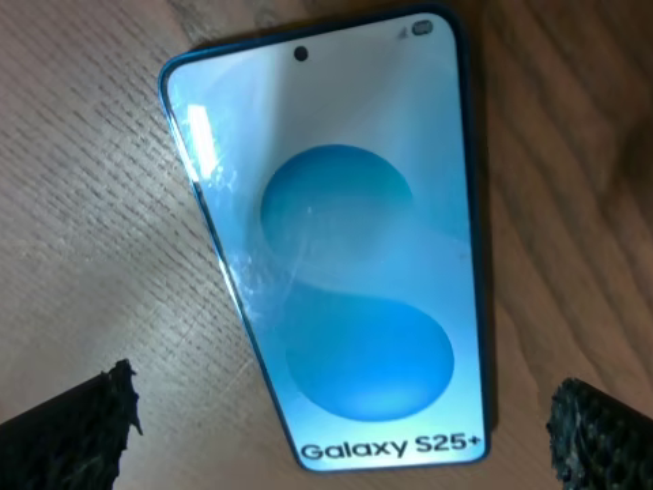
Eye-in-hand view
[request] What is the depth value of the surface at (148, 278), in mm? Reply in plain English.
[reply] From the lens, the surface at (148, 278) is about 148 millimeters away.
[request] Work out which of the surface at (7, 106) and the surface at (433, 370) is closer to the camera. Reply in plain English.
[reply] Of the surface at (7, 106) and the surface at (433, 370), the camera is closer to the surface at (7, 106).
[request] Quick one: depth of the surface at (61, 428), in mm? Reply in plain English.
[reply] In this image, the depth of the surface at (61, 428) is roughly 77 millimeters.
[request] In three-dimensional space, how far apart are the surface at (144, 245) and the surface at (441, 376), in mm? Reply in plain English.
[reply] The real-world distance between the surface at (144, 245) and the surface at (441, 376) is approximately 107 millimeters.
[request] What's nearer the camera in this picture, the surface at (441, 376) or the surface at (196, 104)? Reply in plain English.
[reply] Depth-wise, of the surface at (441, 376) and the surface at (196, 104), the nearer is the surface at (196, 104).
[request] Quick check: how far is the surface at (433, 370) from the surface at (7, 106), in mm? Reply in plain English.
[reply] The segment joining the surface at (433, 370) and the surface at (7, 106) has a length of 151 millimeters.
[request] Estimate the camera's range to the surface at (144, 245). Use mm. Reply in plain English.
[reply] Seen from the camera, the surface at (144, 245) lies at a depth of 143 millimeters.
